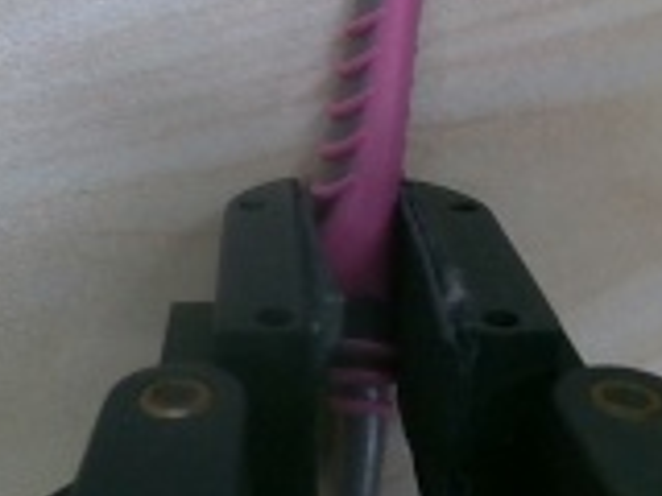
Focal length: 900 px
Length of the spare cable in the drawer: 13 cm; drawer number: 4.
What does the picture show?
A black gripper holds a slim, ridged pink and dark grey object over a pale, wood-like surface.
need distance the pen near (374,97) to the spot at (64,349)
Give it in mm. Number only.
49
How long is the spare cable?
The spare cable is 13 cm long.
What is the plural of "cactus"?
Cacti or cactuses
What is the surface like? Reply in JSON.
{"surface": "pale, with a wood-like grain"}
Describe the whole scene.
Two black gripper jaws are closed around a slim pink and dark grey object with a row of pink ridges along one side. Behind it is a pale surface with a wood-like grain. The picture is somewhat blurry.
